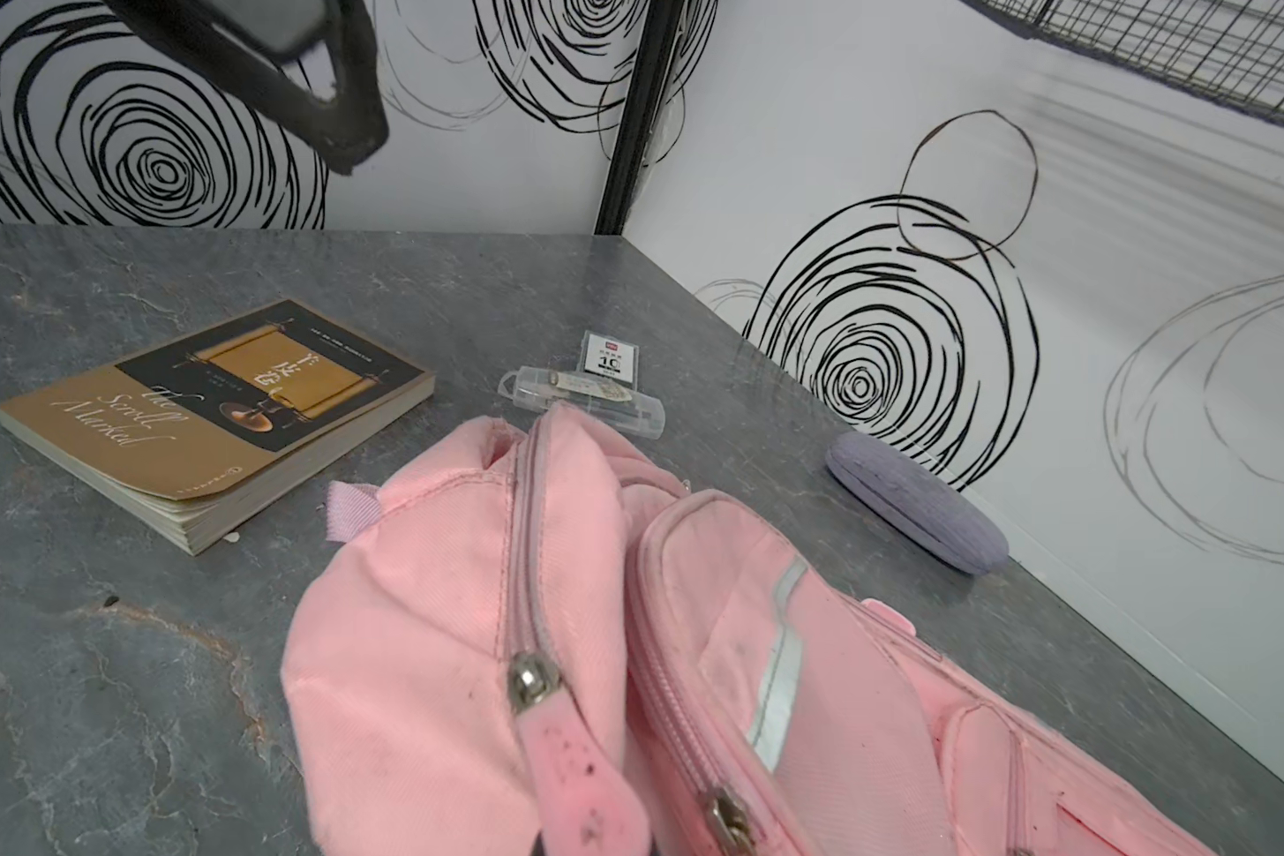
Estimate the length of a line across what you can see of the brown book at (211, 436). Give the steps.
Real size ~ 21.1 cm
Edge pixels: (86, 482), (412, 364)
Apparent size = sqrt((412 - 86)**2 + (482 - 364)**2) = 347 px
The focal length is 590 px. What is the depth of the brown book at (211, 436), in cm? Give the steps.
Depth = focal length * real size / apparent size = 590 * 21.1 / 347 = 35.9 cm
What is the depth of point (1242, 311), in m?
0.429
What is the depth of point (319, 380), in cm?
41.6
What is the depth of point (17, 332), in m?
0.390
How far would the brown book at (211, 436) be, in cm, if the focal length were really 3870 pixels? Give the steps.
Depth = focal length * real size / apparent size = 3870 * 21.1 / 347 = 235.3 cm
